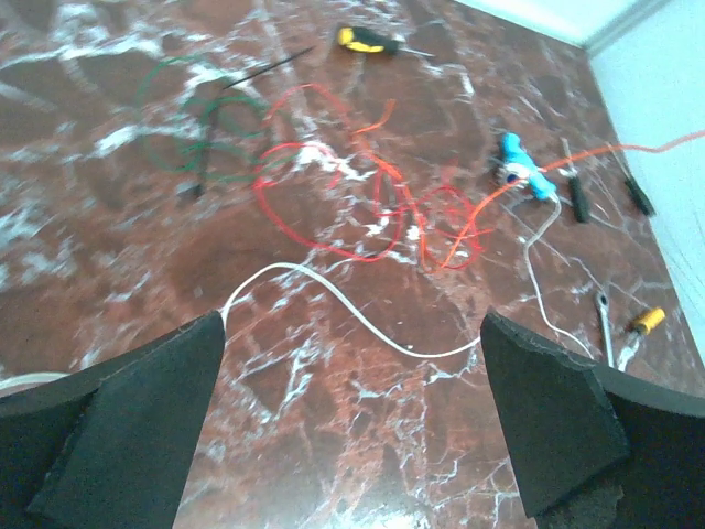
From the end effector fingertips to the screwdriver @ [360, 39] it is 16.7in.
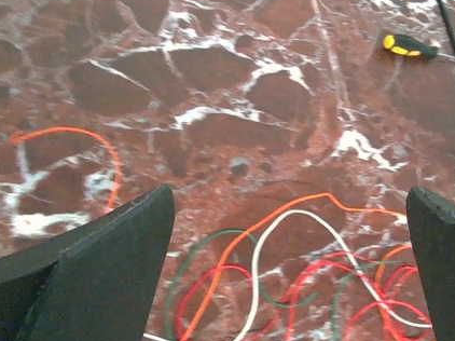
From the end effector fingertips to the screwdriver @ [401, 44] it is 16.7in.
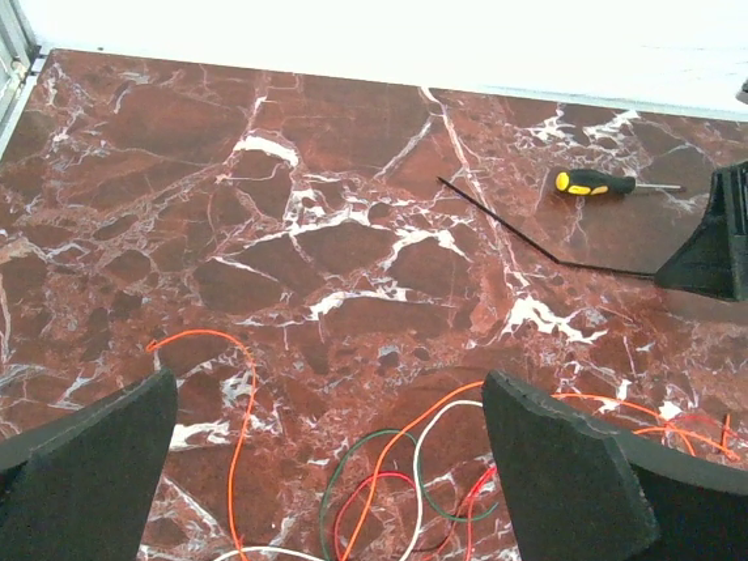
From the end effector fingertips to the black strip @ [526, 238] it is 15.3in.
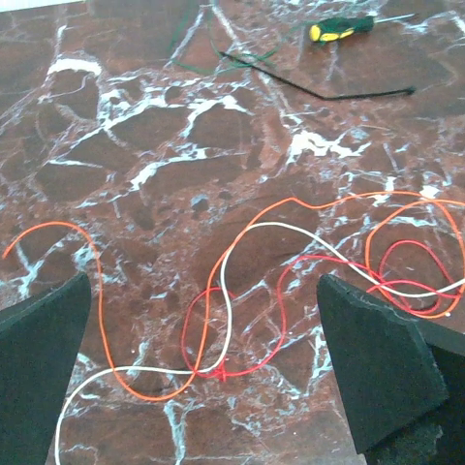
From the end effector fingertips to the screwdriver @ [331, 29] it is 16.7in.
